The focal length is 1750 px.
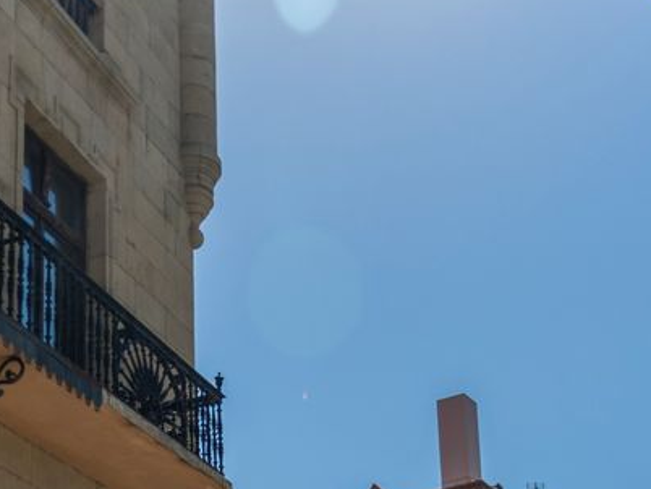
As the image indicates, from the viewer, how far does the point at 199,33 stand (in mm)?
19380

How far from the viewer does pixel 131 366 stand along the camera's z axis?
14.7 m

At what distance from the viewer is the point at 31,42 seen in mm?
15264

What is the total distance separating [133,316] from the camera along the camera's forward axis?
48.7 ft

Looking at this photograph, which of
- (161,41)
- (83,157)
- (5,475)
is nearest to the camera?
(5,475)

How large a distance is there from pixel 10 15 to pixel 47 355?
3.80m

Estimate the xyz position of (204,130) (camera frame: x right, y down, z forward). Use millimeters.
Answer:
(-1284, -1215, 18621)

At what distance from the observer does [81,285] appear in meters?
13.9

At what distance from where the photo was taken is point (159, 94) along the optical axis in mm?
18201

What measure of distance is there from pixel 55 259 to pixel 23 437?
1411 mm

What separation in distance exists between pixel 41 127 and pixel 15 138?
846 millimetres

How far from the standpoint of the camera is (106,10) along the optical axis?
17313 millimetres

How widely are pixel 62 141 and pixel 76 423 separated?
10.2 ft

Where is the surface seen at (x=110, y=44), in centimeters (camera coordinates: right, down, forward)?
(-212, -197, 1720)

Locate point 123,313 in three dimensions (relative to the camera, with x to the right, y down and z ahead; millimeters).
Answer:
(-1661, 568, 14420)

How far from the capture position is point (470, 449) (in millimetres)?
50169

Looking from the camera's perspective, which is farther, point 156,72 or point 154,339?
point 156,72

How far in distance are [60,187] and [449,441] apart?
1398 inches

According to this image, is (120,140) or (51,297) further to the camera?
(120,140)

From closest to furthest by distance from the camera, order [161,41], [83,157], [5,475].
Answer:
[5,475] → [83,157] → [161,41]

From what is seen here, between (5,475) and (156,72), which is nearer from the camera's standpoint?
(5,475)

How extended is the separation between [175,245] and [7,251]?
14.5ft

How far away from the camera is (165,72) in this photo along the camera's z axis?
18.6 meters
